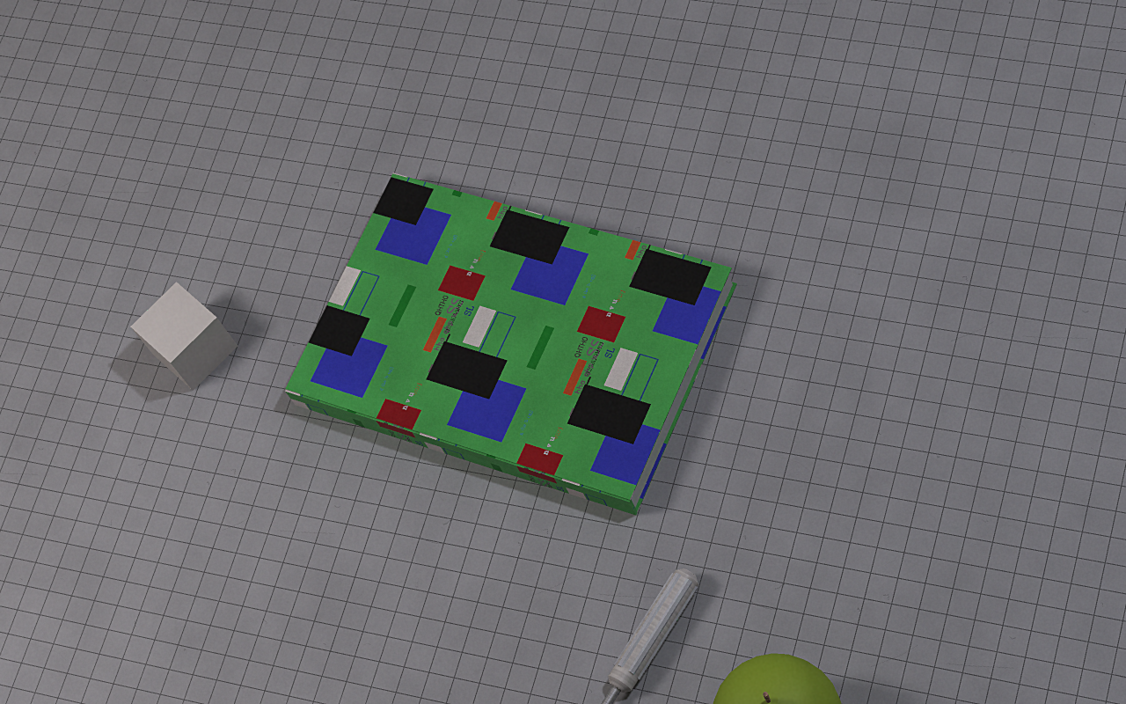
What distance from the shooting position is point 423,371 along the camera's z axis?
1.445 m

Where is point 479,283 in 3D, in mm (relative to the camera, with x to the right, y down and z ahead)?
(-48, -40, 1463)

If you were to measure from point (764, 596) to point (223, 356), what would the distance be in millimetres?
365

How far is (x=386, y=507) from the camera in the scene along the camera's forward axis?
1.434 m

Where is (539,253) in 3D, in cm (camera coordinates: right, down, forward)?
(-1.4, -5.8, 146.3)

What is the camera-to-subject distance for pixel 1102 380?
4.502ft

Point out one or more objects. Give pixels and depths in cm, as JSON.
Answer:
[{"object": "screwdriver", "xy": [651, 633], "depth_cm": 134.9}]

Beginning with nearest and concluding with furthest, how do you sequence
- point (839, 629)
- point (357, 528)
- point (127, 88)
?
point (839, 629) → point (357, 528) → point (127, 88)

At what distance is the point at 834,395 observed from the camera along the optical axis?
140.4cm

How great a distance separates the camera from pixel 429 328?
145.7 centimetres

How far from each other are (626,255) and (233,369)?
246mm

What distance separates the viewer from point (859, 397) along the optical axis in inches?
55.10

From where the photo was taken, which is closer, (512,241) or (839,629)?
(839,629)

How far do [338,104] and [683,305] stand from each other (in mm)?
281

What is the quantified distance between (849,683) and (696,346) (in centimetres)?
21.2

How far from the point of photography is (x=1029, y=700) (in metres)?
1.302

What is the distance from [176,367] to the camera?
1471mm

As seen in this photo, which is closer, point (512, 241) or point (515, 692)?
point (515, 692)
